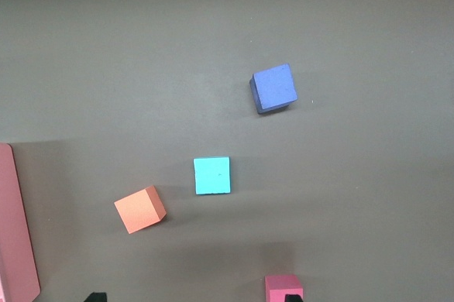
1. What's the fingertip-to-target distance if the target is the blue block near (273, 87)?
39.6 centimetres in a straight line.
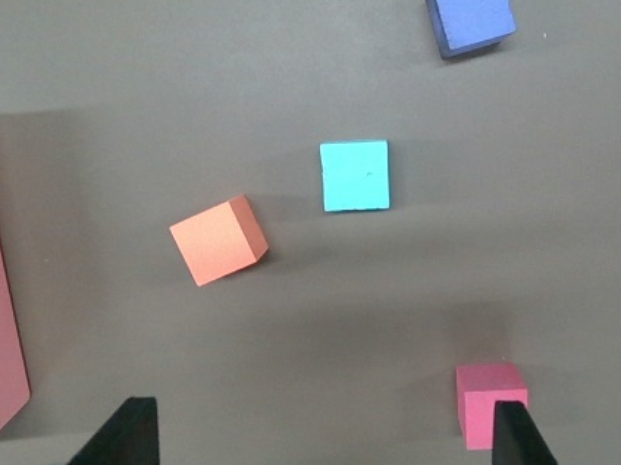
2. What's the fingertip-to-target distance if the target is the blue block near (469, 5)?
39.7 centimetres in a straight line.
